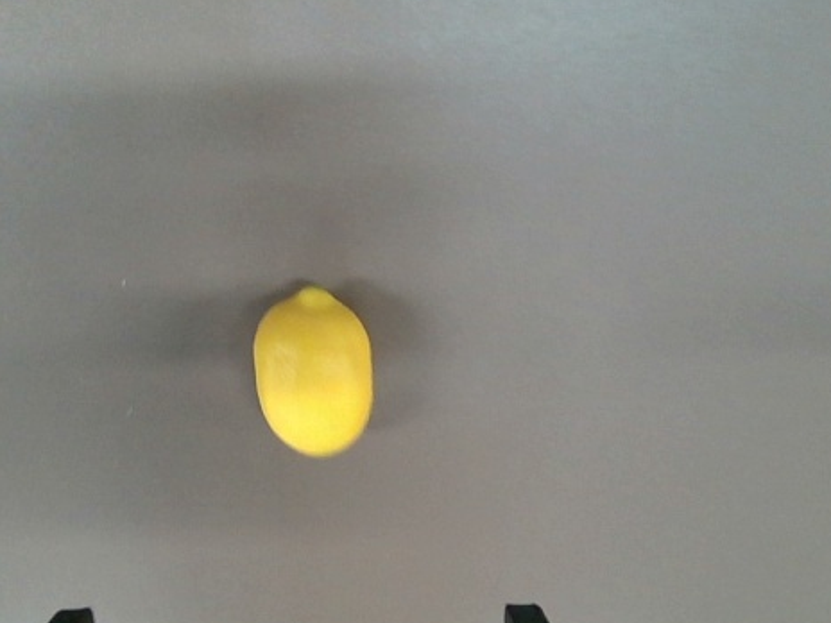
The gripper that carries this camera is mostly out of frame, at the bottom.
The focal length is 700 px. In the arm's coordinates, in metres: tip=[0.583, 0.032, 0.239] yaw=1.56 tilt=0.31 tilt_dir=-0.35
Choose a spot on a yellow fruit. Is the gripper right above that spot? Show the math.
Yellow fruit: pixel (312, 344)
Where the gripper would land: (364, 321)
Gap right in the picture ≈ -0.024 m
Gap up in the picture ≈ -0.005 m
Picture right, in the arm's axes = (cos(yaw), sin(yaw)) = (cos(1.56), sin(1.56)) = (0.011, 1.000)
Picture up, in the arm's axes = (-sin(yaw), cos(yaw)) = (-1.000, 0.011)
Move = gap right × picture right + gap up × picture up = -0.024 × (0.011, 1.000) + (-0.005) × (-1.000, 0.011) = (0.005, -0.024) m
Target = tip + move = (0.583, 0.032) + (0.005, -0.024) = (0.588, 0.008) m
Distance to move = √(0.005² + (-0.024)²) = 0.025 m
Lined up (within 0.02 m)? 0.025 ≥ 0.02, so no
